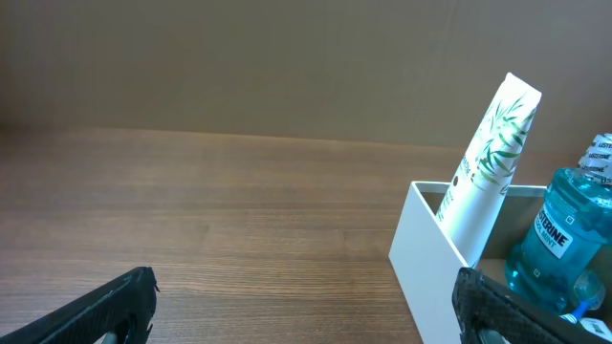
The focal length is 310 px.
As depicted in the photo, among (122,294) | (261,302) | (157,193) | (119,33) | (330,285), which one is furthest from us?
(119,33)

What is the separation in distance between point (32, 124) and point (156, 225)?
1.411 feet

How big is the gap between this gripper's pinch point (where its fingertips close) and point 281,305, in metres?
0.212

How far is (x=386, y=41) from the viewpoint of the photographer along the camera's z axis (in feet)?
1.767

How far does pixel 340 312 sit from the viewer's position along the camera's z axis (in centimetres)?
28.4

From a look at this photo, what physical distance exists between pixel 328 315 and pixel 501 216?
21.1cm

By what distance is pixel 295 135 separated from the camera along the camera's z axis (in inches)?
24.51

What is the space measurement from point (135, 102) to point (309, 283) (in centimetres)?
47.8

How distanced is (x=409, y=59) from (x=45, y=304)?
0.596 metres

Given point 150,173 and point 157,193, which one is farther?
point 150,173

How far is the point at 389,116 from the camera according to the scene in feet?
2.005

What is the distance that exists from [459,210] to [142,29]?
544 mm

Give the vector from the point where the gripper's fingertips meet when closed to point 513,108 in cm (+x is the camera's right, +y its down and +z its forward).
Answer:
(13.7, -7.6, 10.9)

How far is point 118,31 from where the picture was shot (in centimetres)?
50.8

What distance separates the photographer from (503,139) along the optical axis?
20.4 centimetres

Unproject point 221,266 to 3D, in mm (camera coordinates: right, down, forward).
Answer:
(-88, 96, 320)

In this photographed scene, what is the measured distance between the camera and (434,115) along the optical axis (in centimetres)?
61.5

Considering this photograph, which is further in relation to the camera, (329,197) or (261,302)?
(329,197)

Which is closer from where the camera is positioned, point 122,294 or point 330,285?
point 122,294

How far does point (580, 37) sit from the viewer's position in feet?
1.809

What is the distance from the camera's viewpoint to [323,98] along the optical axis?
58.7 cm

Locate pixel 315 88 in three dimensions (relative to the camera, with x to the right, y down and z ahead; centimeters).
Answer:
(1.5, -15.7, 57.5)

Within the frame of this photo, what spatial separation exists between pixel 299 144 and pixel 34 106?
0.492m

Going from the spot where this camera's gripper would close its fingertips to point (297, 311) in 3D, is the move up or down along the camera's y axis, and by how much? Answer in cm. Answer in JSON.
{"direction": "down", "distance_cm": 9.2}

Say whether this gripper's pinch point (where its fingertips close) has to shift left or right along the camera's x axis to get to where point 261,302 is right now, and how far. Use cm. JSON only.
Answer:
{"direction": "left", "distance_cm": 4.1}

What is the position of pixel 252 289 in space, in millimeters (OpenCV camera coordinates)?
(-52, 112, 298)

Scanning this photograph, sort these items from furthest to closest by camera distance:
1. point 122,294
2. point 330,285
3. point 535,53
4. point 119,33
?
point 535,53 → point 119,33 → point 330,285 → point 122,294
